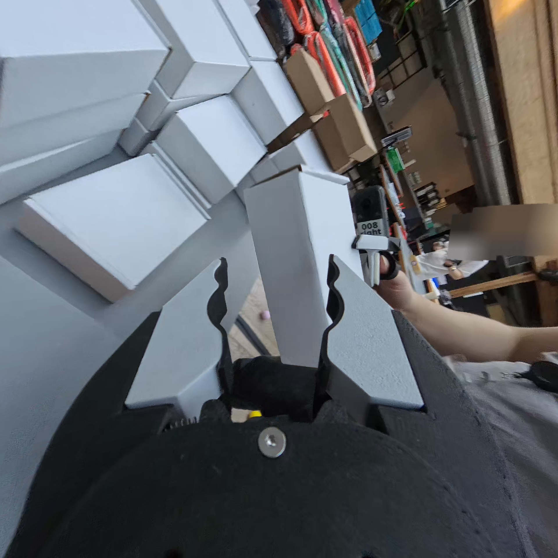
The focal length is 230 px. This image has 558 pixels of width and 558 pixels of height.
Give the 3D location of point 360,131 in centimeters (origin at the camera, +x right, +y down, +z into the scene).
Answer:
(15.9, -28.7, 45.5)

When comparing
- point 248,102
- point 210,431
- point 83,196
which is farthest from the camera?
point 248,102

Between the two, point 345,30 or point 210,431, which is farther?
point 345,30

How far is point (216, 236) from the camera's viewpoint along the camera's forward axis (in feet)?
1.371

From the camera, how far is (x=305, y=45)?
0.918 meters

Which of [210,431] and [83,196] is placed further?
[83,196]

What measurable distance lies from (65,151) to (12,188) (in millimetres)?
54

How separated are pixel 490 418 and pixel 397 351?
0.289 metres

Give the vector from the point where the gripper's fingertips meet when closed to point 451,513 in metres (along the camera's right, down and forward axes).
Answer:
(0.031, 0.055, -0.112)

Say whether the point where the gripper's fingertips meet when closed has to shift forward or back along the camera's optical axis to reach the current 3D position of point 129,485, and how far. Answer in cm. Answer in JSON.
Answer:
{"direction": "back", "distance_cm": 10.8}

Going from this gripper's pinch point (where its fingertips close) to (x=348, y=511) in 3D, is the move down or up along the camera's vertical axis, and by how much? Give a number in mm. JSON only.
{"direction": "down", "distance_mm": 55}

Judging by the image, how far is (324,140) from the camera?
1.677ft

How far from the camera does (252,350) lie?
1.406m

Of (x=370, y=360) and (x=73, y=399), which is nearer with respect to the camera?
(x=370, y=360)

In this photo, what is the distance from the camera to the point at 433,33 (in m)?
4.757

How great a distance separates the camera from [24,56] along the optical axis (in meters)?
0.118

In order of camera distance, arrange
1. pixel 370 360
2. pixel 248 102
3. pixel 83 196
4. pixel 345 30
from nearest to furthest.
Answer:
pixel 370 360 → pixel 83 196 → pixel 248 102 → pixel 345 30

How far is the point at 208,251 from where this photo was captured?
390mm

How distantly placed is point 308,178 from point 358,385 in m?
0.147

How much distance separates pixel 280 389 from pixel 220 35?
1.999 feet

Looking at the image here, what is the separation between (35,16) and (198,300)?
184 millimetres

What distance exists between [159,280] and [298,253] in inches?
8.60

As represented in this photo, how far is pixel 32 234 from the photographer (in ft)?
0.695

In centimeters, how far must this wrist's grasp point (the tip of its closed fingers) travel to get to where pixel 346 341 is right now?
8.6

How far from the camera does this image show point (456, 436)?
5.4 centimetres

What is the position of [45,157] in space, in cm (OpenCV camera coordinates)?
(-20.3, -10.5, 20.3)

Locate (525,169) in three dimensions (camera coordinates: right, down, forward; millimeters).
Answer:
(5061, -2248, 4811)
